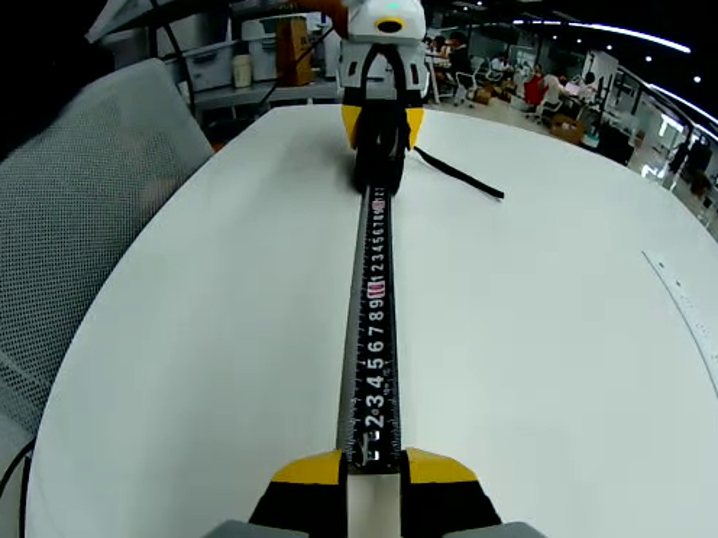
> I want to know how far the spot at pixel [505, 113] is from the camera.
Around 377.7 centimeters
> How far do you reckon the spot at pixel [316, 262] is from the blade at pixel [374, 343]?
Around 8.7 centimeters
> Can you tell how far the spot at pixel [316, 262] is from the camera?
Around 22.1 centimeters
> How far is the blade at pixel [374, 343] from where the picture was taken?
Around 15.8 centimeters
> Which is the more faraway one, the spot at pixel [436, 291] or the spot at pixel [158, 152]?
The spot at pixel [158, 152]
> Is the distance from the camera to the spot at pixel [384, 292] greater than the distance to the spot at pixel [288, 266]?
No
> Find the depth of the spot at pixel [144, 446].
Around 11.5 centimeters
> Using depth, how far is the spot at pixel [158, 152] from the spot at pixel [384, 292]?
Around 34.6 centimeters
